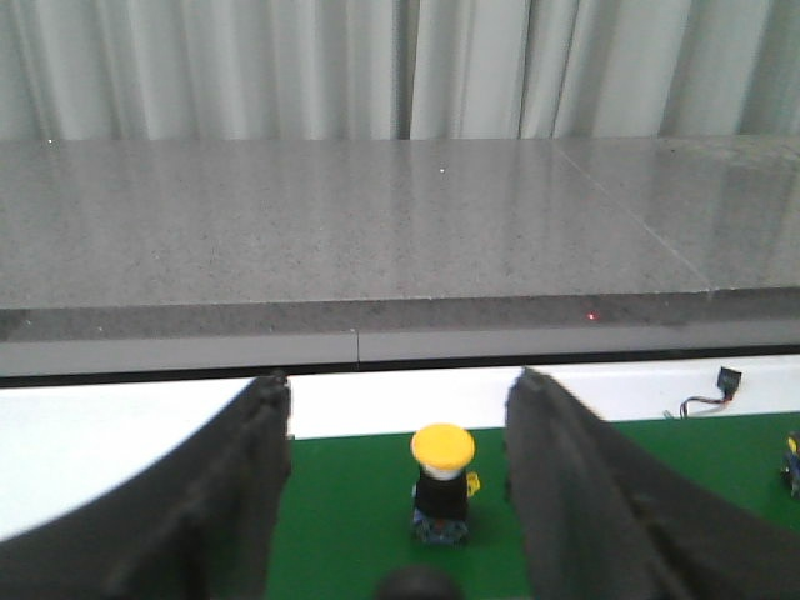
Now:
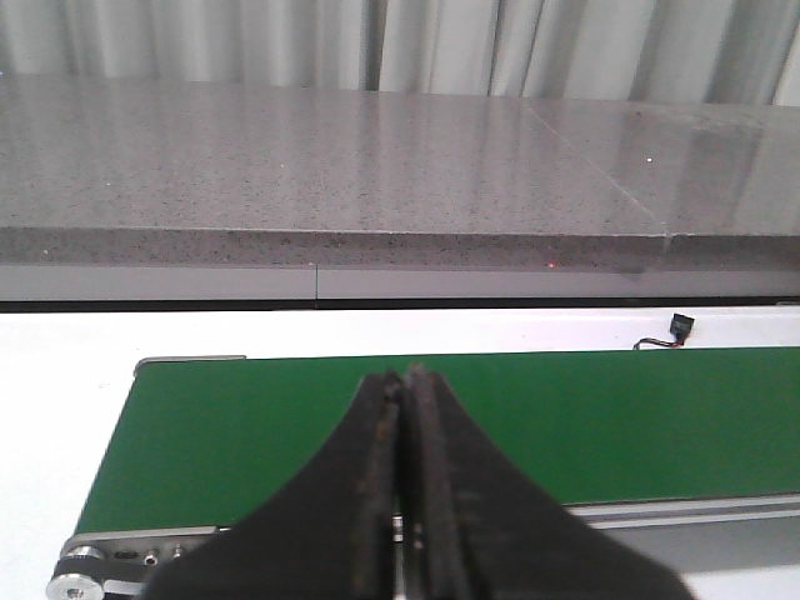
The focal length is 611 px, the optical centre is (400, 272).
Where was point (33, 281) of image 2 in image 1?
[89, 357]
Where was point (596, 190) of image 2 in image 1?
[634, 241]
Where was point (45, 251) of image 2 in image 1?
[100, 329]
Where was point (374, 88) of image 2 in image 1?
[406, 135]
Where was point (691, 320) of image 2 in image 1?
[739, 374]
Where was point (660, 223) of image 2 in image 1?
[701, 276]
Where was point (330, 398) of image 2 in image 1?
[379, 480]
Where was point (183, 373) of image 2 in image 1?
hidden
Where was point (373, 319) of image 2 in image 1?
[414, 382]
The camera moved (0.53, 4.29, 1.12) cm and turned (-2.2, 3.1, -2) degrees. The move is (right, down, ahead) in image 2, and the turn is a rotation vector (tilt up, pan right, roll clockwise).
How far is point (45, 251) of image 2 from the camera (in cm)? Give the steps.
Match in image 1: (100, 329)
Lens distortion: small
Without the rotation = (100, 329) rotated by (2.2, -3.1, 2) degrees = (57, 295)
Shift in y = 295 - 251 = 44 px
Pixels from centre = 295 - 272 = 23 px
Depth = (focal length · move down - pixels from centre · move ahead) / shift = (611 · 4.29 - 23 · 1.12) / 44 = (2621.19 - 25.76) / 44 = 2595.43 / 44 = 59.0 cm
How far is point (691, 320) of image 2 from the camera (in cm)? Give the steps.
Match in image 1: (739, 374)
Lens distortion: small
Without the rotation = (739, 374) rotated by (2.2, -3.1, 2) degrees = (692, 358)
Shift in y = 358 - 320 = 38 px
Pixels from centre = 358 - 272 = 86 px
Depth = (focal length · move down - pixels from centre · move ahead) / shift = (611 · 4.29 - 86 · 1.12) / 38 = (2621.19 - 96.32) / 38 = 2524.87 / 38 = 66.4 cm
